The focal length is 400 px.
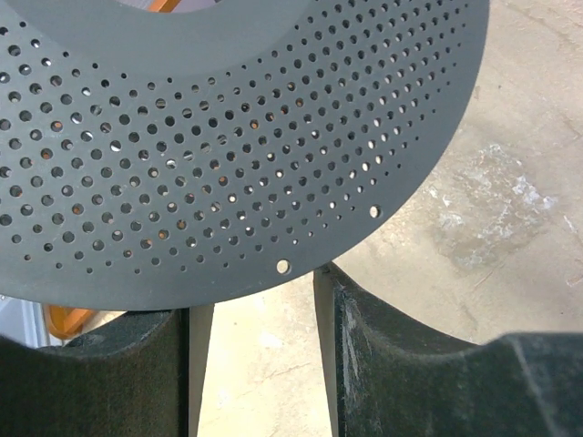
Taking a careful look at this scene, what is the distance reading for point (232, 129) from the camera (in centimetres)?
9.5

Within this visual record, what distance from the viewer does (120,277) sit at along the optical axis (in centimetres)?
8.7

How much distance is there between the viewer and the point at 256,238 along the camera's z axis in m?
0.097

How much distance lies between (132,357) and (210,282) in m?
0.036

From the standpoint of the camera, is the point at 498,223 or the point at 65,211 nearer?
the point at 65,211

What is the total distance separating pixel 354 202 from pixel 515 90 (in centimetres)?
27.0

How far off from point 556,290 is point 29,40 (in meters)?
0.292

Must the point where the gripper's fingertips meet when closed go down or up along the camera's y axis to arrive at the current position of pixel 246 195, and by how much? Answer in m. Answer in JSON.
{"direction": "up", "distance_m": 0.023}

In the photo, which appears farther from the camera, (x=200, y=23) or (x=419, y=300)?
(x=419, y=300)

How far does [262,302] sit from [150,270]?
280 millimetres

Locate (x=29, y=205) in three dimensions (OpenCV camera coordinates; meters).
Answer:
(-0.056, -0.003, 0.081)

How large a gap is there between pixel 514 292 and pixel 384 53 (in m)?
0.217

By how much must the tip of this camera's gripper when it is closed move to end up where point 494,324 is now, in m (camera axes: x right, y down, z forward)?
(0.143, 0.052, 0.116)

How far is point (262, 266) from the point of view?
0.320ft

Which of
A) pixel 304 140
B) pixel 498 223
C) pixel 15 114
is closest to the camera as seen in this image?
pixel 15 114

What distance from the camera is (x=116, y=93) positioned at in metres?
0.086

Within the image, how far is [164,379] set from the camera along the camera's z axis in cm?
7.5

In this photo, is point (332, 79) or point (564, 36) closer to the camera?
point (332, 79)

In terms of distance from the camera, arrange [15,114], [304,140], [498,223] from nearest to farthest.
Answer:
[15,114], [304,140], [498,223]

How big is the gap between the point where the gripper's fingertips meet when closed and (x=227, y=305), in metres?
0.246

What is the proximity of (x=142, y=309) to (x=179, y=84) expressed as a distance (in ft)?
0.174

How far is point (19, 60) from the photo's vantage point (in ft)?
0.263

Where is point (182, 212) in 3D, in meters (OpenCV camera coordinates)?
(-0.025, -0.001, 0.091)

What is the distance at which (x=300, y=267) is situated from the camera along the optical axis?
10.1 cm

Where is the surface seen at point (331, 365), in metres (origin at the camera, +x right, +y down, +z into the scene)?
(0.011, 0.042, 0.112)

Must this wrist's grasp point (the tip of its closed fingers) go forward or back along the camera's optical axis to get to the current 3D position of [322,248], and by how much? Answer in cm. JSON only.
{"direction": "back", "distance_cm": 4.6}

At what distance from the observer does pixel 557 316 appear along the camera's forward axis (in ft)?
0.817
